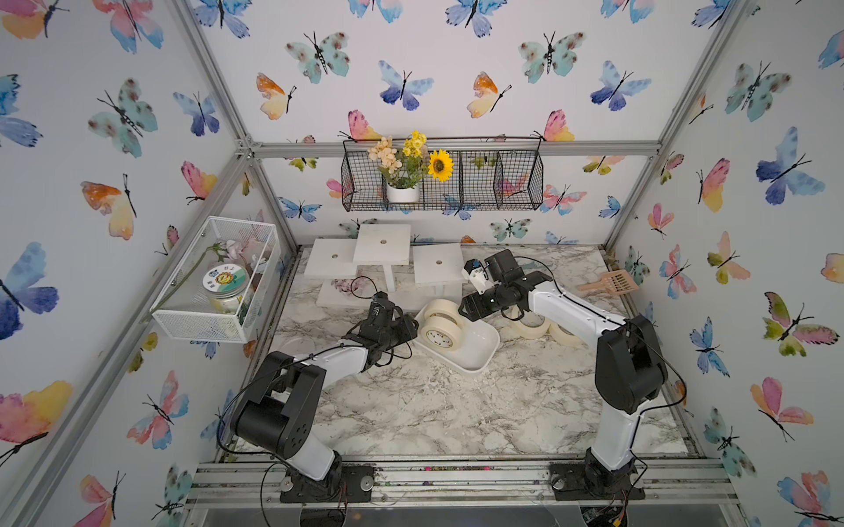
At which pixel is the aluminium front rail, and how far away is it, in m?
(215, 483), 0.766 m
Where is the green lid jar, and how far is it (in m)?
(224, 284), 0.655 m
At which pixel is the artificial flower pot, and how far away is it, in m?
(403, 177), 0.947 m
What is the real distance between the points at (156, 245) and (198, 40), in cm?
46.6
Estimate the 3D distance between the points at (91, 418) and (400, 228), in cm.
71.7
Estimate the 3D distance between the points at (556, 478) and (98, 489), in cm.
86.6
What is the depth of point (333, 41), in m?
0.77
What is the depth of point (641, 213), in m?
1.09
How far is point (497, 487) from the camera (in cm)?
75.3
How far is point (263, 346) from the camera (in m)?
1.03
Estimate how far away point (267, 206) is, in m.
1.08
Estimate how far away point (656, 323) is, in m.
1.02
